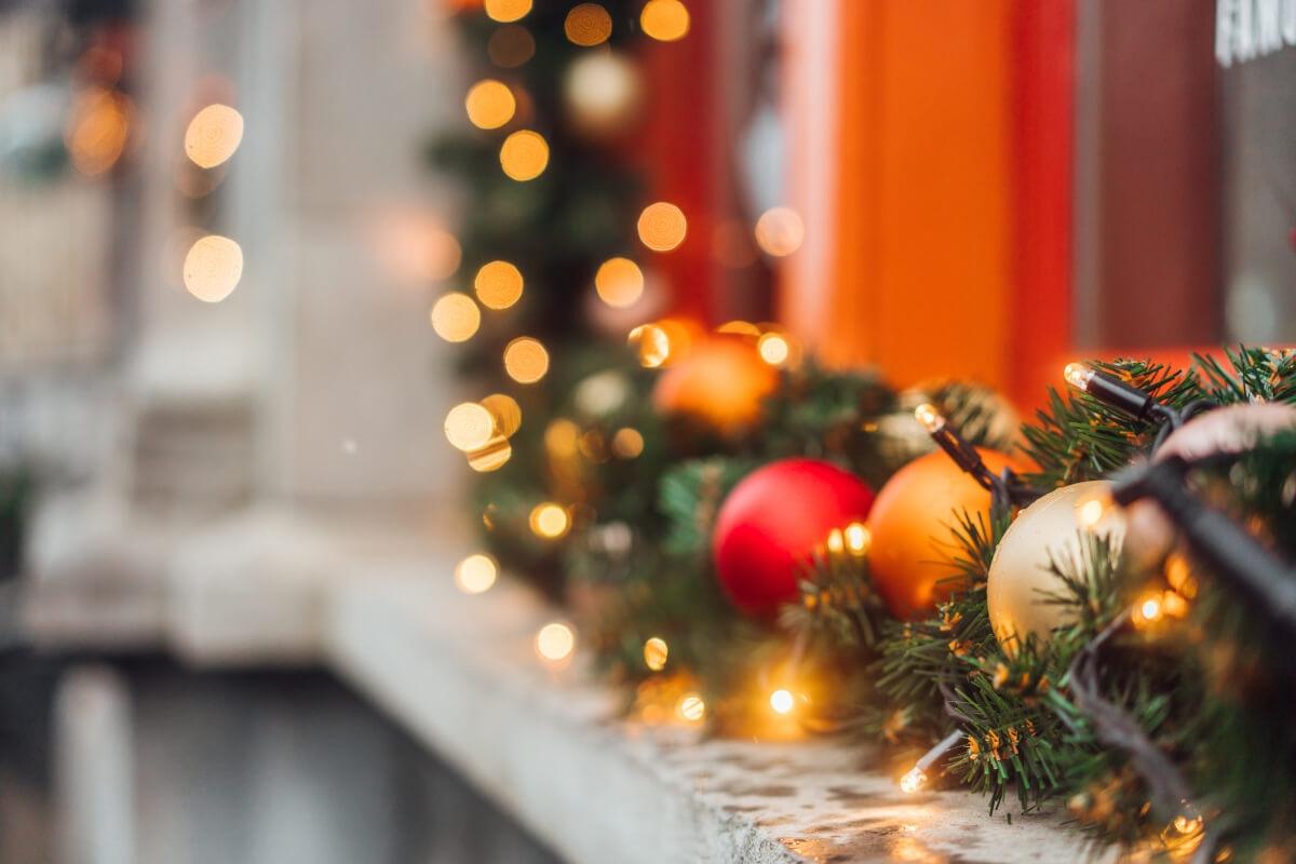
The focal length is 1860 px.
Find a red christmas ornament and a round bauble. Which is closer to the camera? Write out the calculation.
Red christmas ornament: at (780, 527), depth ≈ 91.1 cm
Round bauble: at (1037, 556), depth ≈ 71.3 cm
Compare the depths: 71.3 < 91.1
Answer: round bauble
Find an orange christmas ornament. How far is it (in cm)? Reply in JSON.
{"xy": [922, 528], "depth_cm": 82.1}
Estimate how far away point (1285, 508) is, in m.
0.617
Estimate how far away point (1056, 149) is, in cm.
123.9
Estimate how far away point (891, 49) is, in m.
1.320
